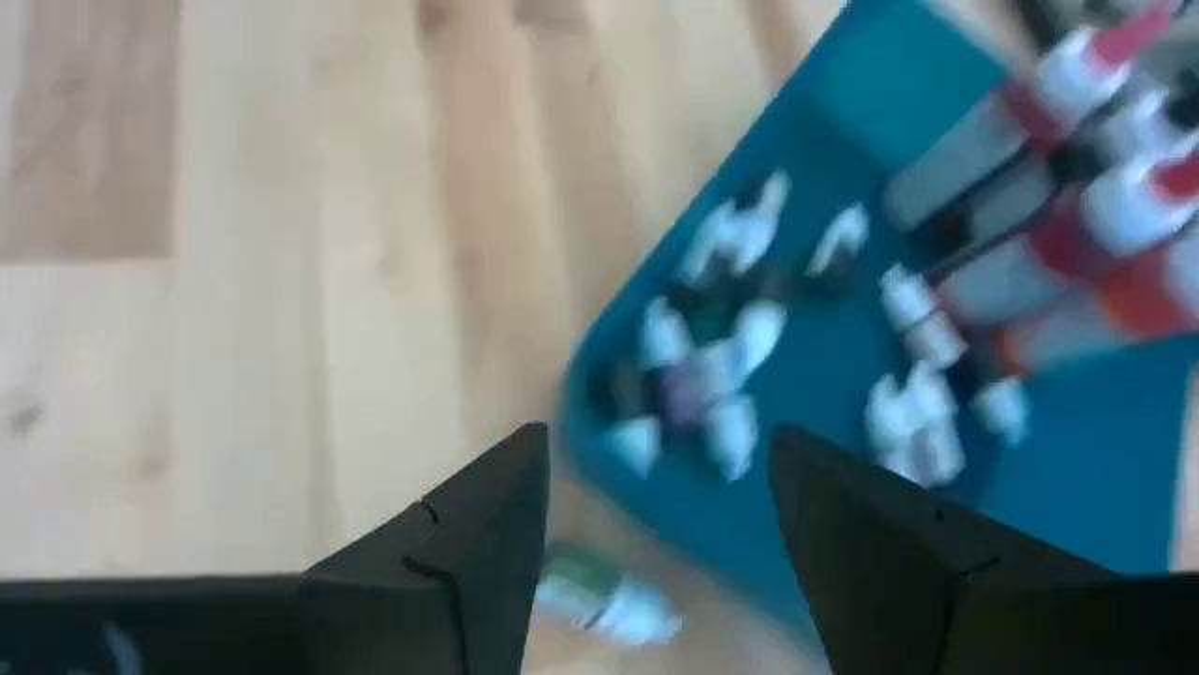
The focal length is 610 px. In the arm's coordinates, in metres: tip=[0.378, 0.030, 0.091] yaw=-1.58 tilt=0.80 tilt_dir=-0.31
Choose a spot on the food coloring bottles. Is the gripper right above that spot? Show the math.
Food coloring bottles: at (722, 383)
Spot straight below the gripper: (539, 514)
Gap right in the picture: about 0.060 m
Gap up in the picture: about 0.045 m
Picture right, in the arm's axes = (cos(yaw), sin(yaw)) = (cos(-1.58), sin(-1.58)) = (-0.009, -1.000)
Picture up, in the arm's axes = (-sin(yaw), cos(yaw)) = (1.000, -0.009)
Move = gap right * picture right + gap up * picture up = 0.060 * (-0.009, -1.000) + 0.045 * (1.000, -0.009) = (0.044, -0.060) m
Target = tip + move = (0.378, 0.030) + (0.044, -0.060) = (0.422, -0.030) m
Distance to move = sqrt(0.044^2 + (-0.060)^2) = 0.074 m
Lined up (within 0.02 m)? 0.074 >= 0.02, so no
